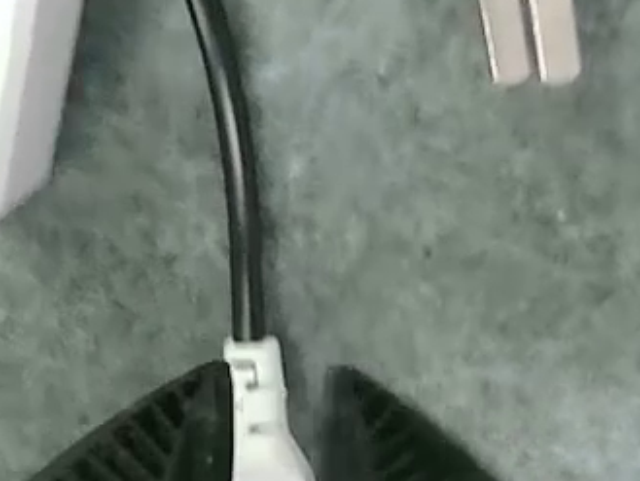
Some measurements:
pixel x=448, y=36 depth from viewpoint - 143 mm
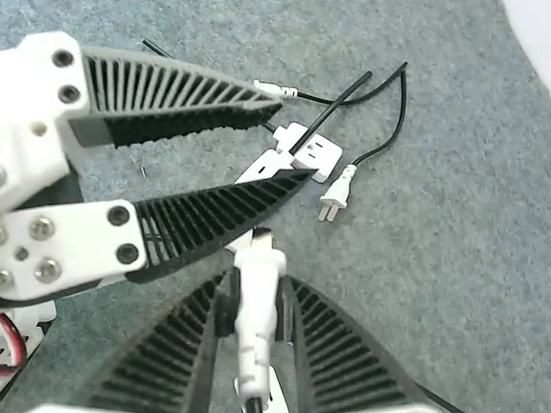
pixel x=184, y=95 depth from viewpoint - 144 mm
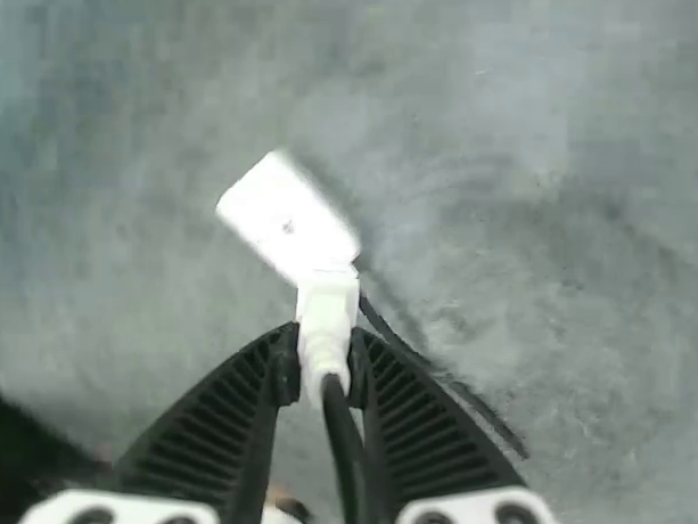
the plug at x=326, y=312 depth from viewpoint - 135 mm
